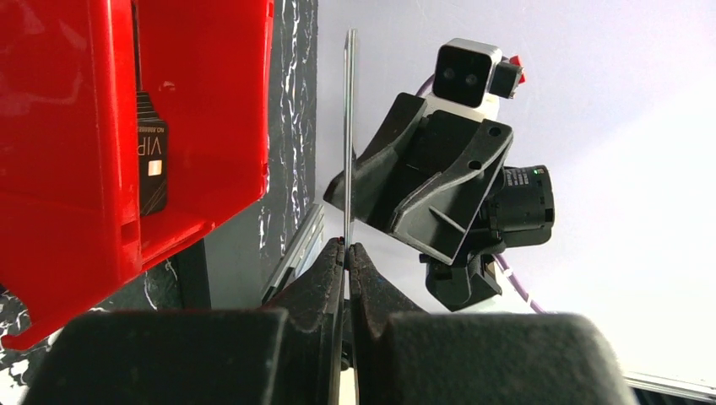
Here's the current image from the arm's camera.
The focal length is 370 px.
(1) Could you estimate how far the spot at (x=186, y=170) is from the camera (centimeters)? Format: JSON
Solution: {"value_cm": 22.2}
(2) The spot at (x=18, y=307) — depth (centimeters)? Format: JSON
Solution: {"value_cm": 16.3}
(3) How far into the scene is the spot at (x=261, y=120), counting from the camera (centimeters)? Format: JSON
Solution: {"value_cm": 20.9}
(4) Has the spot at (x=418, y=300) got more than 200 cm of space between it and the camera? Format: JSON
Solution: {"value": false}
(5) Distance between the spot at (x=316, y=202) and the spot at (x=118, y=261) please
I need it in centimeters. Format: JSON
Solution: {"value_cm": 62.1}
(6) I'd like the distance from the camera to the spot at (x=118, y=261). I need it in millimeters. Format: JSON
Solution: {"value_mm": 115}
